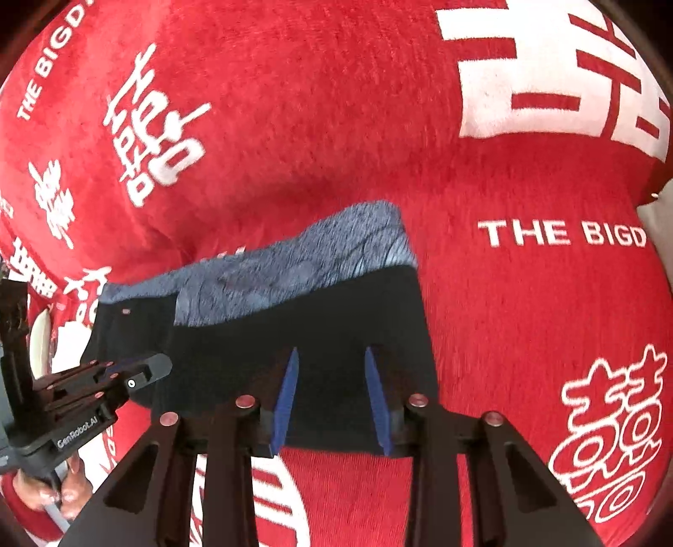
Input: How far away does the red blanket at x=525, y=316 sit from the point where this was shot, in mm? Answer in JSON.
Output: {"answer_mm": 156}
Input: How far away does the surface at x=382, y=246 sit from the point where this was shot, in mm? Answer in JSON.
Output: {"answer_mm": 167}
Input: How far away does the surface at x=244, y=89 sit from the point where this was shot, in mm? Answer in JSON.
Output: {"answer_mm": 137}
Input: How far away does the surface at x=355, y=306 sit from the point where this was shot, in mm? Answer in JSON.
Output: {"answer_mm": 161}
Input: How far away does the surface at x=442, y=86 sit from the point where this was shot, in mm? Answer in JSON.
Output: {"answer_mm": 125}
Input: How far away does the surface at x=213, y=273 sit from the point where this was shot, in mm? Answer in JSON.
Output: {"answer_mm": 245}
